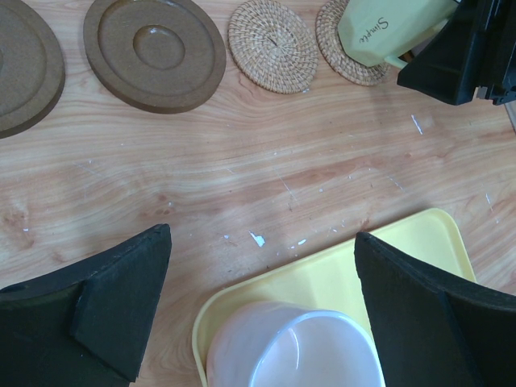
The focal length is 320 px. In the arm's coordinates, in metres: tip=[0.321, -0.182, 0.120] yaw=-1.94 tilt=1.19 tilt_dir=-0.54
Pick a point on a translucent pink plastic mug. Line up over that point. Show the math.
Translucent pink plastic mug: pixel (271, 344)
Spot straight below the gripper: (207, 254)
Gap right in the picture ≈ 0.014 m
Gap up in the picture ≈ -0.051 m
Picture right, in the arm's axes = (cos(yaw), sin(yaw)) = (cos(-1.94), sin(-1.94)) = (-0.361, -0.933)
Picture up, in the arm's axes = (-sin(yaw), cos(yaw)) = (0.933, -0.361)
Move = gap right × picture right + gap up × picture up = 0.014 × (-0.361, -0.933) + (-0.051) × (0.933, -0.361) = (-0.053, 0.005) m
New position = tip + move = (0.321, -0.182) + (-0.053, 0.005) = (0.268, -0.177) m
Length of the move = √((-0.053)² + 0.005²) = 0.053 m
Already lined up (within 0.02 m)? 0.053 ≥ 0.02, so no
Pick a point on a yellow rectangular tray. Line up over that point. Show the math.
Yellow rectangular tray: pixel (319, 281)
Spot straight below the gripper: (207, 254)
Gap right in the picture ≈ 0.101 m
Gap up in the picture ≈ -0.018 m
Picture right, in the arm's axes = (cos(yaw), sin(yaw)) = (cos(-1.94), sin(-1.94)) = (-0.361, -0.933)
Picture up, in the arm's axes = (-sin(yaw), cos(yaw)) = (0.933, -0.361)
Move = gap right × picture right + gap up × picture up = 0.101 × (-0.361, -0.933) + (-0.018) × (0.933, -0.361) = (-0.053, -0.088) m
New position = tip + move = (0.321, -0.182) + (-0.053, -0.088) = (0.268, -0.270) m
Length of the move = √((-0.053)² + (-0.088)²) = 0.103 m
Already lined up (within 0.02 m)? 0.103 ≥ 0.02, so no
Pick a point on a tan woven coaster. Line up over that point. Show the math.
Tan woven coaster: pixel (272, 46)
Spot straight below the gripper: (207, 254)
Gap right in the picture ≈ 0.045 m
Gap up in the picture ≈ 0.201 m
Picture right, in the arm's axes = (cos(yaw), sin(yaw)) = (cos(-1.94), sin(-1.94)) = (-0.361, -0.933)
Picture up, in the arm's axes = (-sin(yaw), cos(yaw)) = (0.933, -0.361)
Move = gap right × picture right + gap up × picture up = 0.045 × (-0.361, -0.933) + 0.201 × (0.933, -0.361) = (0.171, -0.115) m
New position = tip + move = (0.321, -0.182) + (0.171, -0.115) = (0.492, -0.297) m
Length of the move = √(0.171² + (-0.115)²) = 0.206 m
Already lined up (within 0.02 m)? 0.206 ≥ 0.02, so no
